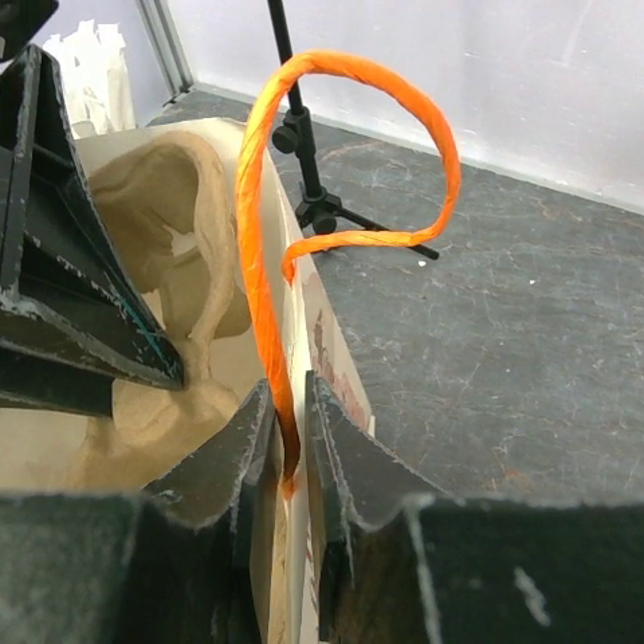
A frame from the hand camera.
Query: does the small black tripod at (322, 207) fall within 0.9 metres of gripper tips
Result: yes
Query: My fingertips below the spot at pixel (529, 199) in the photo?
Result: yes
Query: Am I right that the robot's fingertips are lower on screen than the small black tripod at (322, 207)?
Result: yes
